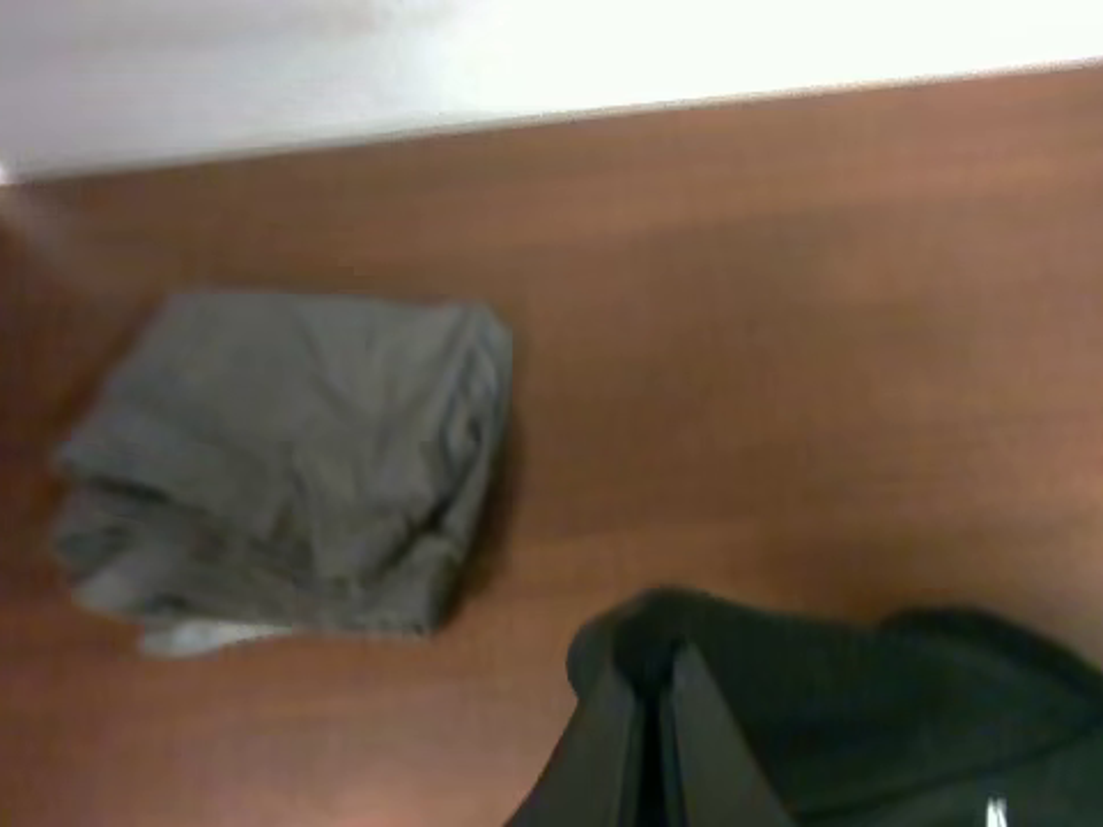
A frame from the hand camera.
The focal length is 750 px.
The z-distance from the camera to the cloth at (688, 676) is 8.0 cm.
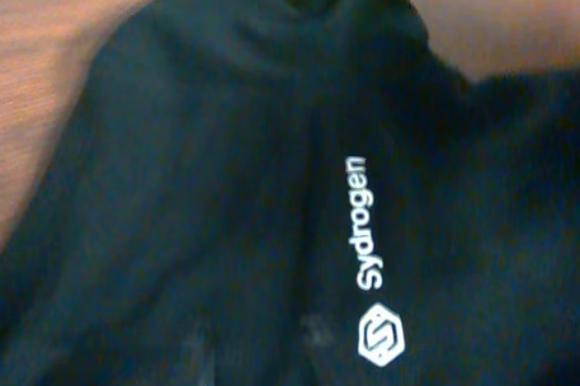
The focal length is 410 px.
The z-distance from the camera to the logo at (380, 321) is 18.1 cm.
